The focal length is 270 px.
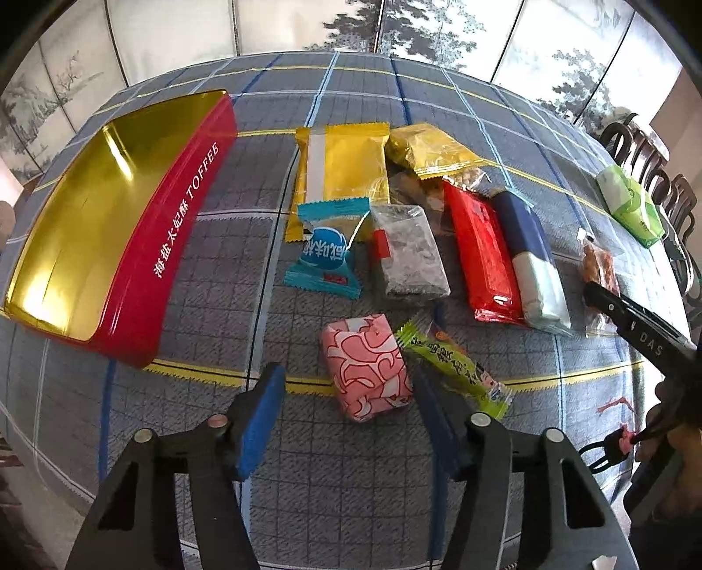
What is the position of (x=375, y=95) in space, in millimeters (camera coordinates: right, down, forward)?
(32, -253, 267)

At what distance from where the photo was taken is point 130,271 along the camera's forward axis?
0.10m

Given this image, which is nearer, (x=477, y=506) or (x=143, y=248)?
(x=477, y=506)

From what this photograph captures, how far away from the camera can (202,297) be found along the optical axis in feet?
0.48

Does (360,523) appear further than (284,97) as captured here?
No

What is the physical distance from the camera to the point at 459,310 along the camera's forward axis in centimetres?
15.9

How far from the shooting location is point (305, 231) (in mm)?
169

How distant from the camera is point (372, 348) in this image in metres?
0.12

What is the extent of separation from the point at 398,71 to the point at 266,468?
52.0 cm

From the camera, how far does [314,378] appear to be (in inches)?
5.34

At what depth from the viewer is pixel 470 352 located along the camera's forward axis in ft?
0.49

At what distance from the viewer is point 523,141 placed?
0.27m

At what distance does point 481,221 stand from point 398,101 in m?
0.22

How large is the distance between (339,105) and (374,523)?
0.36 meters

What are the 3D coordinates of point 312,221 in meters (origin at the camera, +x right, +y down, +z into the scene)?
(-0.021, -0.044, 0.149)

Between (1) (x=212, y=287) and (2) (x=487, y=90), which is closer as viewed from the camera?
(1) (x=212, y=287)

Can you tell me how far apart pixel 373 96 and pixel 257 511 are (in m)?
0.40

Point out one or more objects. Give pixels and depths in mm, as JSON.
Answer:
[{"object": "pink-and-white wrapped snack", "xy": [367, 366], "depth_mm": 117}, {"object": "green strip packet", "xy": [452, 368], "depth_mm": 129}]
